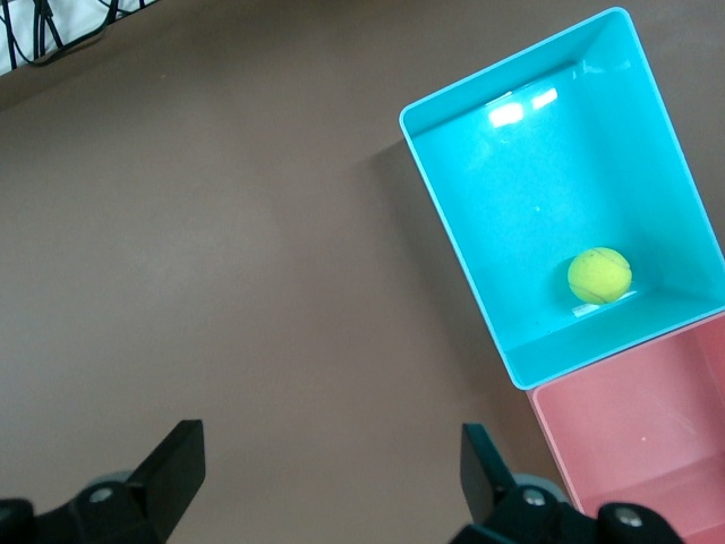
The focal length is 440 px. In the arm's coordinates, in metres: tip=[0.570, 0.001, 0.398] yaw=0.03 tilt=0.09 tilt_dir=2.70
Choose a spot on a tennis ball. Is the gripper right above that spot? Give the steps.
Tennis ball: pixel (600, 274)
Spot straight below the gripper: (380, 297)
Gap right in the picture ≈ 0.249 m
Gap up in the picture ≈ 0.031 m
Picture right, in the arm's axes = (cos(yaw), sin(yaw)) = (cos(0.03), sin(0.03)) = (1.000, 0.030)
Picture up, in the arm's axes = (-sin(yaw), cos(yaw)) = (-0.030, 1.000)
Move = gap right · picture right + gap up · picture up = 0.249 · (1.000, 0.030) + 0.031 · (-0.030, 1.000) = (0.248, 0.038) m
New position = tip + move = (0.570, 0.001) + (0.248, 0.038) = (0.818, 0.039) m
Distance to move = √(0.248² + 0.038²) = 0.251 m
Lined up (within 0.02 m)? 0.251 ≥ 0.02, so no
